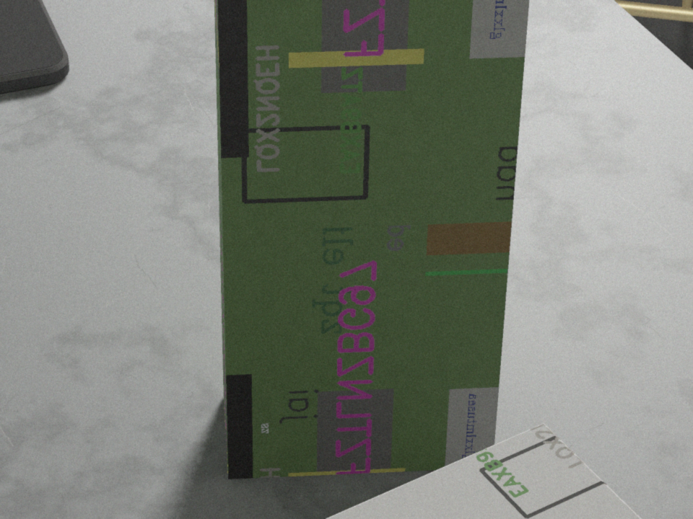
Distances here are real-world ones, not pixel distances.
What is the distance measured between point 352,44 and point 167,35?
1.001ft

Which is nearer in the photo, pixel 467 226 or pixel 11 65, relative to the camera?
pixel 467 226

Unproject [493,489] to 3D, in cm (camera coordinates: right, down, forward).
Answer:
(2.6, 4.1, 39.7)

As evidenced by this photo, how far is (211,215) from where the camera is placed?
0.804 meters

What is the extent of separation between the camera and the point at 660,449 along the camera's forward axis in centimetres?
71.3

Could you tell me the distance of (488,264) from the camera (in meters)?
0.652

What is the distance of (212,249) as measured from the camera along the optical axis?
78.9 cm

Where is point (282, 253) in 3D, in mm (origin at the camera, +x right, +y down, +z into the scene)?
(-18, -2, 644)

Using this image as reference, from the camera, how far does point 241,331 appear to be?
0.661 meters

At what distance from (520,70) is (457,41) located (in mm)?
20

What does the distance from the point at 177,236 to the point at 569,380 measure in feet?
0.499

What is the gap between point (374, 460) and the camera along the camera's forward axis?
2.288ft

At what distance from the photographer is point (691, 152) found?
839 millimetres

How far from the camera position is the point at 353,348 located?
668mm

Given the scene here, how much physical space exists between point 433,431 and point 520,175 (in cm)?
16.3

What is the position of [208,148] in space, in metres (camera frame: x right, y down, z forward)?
(-0.051, -0.041, 0.836)

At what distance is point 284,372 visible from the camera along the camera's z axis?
0.672m

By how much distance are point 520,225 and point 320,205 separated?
0.182 metres

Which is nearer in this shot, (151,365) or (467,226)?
(467,226)

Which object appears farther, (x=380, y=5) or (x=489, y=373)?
(x=489, y=373)

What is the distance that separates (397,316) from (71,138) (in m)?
0.222

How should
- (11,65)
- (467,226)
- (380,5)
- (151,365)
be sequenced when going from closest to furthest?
(380,5) → (467,226) → (151,365) → (11,65)

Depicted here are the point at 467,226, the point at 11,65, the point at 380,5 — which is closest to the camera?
the point at 380,5
